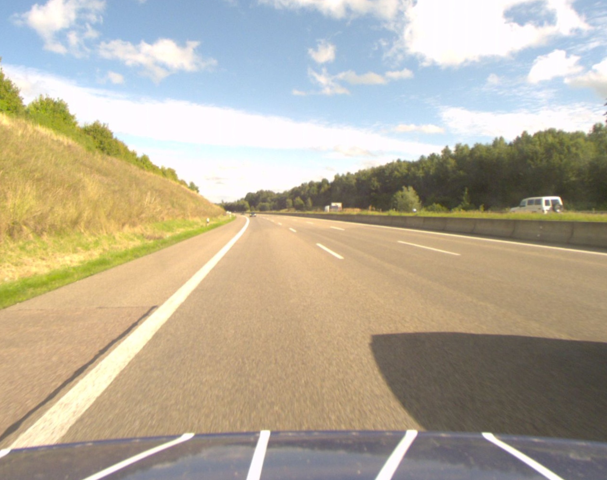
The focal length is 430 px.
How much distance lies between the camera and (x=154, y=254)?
1693 centimetres

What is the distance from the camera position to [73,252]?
15845 millimetres

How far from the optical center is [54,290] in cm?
902

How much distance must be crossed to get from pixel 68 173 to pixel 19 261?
678 inches

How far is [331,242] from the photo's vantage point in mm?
20235

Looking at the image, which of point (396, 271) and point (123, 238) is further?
point (123, 238)

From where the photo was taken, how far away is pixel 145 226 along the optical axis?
95.0 feet

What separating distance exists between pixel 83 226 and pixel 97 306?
12808 mm

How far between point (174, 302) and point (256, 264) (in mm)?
5480

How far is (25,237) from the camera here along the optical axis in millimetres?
13940

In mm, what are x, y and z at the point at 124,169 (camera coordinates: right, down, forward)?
(-22028, -8585, 50683)

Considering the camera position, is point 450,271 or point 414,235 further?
point 414,235

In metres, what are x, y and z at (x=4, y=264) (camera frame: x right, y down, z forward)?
(-8.59, 0.69, 11.67)

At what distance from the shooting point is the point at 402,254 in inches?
587

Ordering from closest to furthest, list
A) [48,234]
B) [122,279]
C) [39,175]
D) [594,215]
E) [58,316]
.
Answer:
[594,215] < [58,316] < [122,279] < [48,234] < [39,175]

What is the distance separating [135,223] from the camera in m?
26.3

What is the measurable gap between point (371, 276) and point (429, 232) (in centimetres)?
1581

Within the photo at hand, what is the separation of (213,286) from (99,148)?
47.2 meters

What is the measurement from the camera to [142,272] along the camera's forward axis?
1192 centimetres

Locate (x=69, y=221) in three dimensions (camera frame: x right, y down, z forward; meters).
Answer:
(-10.18, -0.83, 17.82)

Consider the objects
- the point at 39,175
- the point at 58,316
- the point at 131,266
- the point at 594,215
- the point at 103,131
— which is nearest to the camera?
the point at 594,215

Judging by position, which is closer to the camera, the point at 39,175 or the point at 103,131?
the point at 39,175

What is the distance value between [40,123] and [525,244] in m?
48.8
